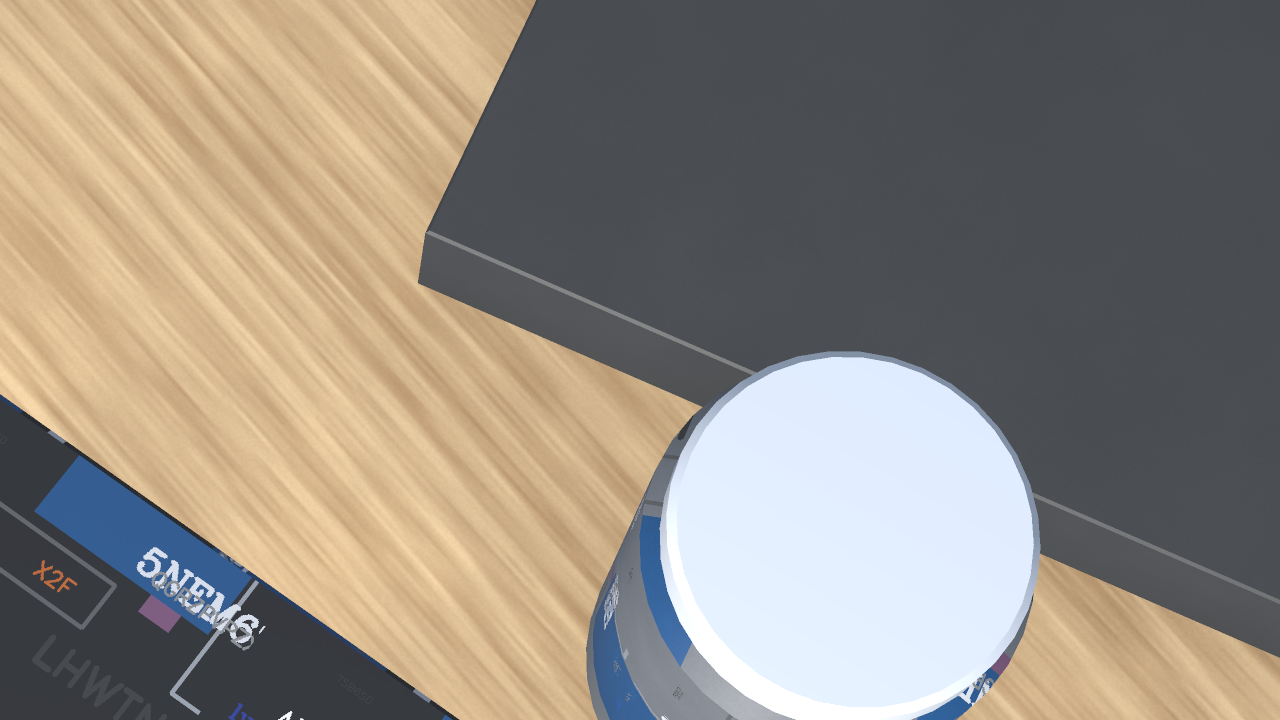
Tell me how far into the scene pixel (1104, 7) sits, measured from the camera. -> approx. 79 cm
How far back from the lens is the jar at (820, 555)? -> approx. 63 cm
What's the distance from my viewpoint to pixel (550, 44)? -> approx. 77 cm
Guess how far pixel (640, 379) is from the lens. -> approx. 79 cm
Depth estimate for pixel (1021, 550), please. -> approx. 64 cm
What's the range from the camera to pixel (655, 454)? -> approx. 78 cm
